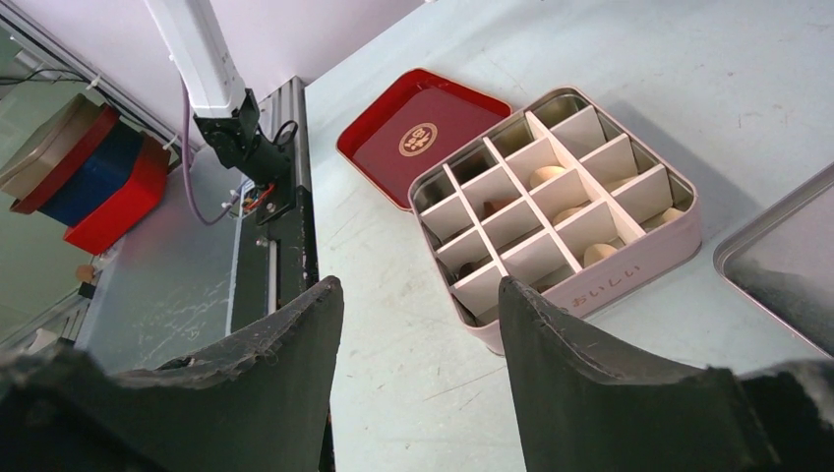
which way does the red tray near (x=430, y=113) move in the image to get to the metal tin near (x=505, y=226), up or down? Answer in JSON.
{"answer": "down"}
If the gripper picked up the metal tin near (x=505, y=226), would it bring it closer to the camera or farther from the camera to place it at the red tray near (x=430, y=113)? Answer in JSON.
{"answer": "farther"}
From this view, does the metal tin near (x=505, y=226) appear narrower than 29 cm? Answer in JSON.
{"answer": true}
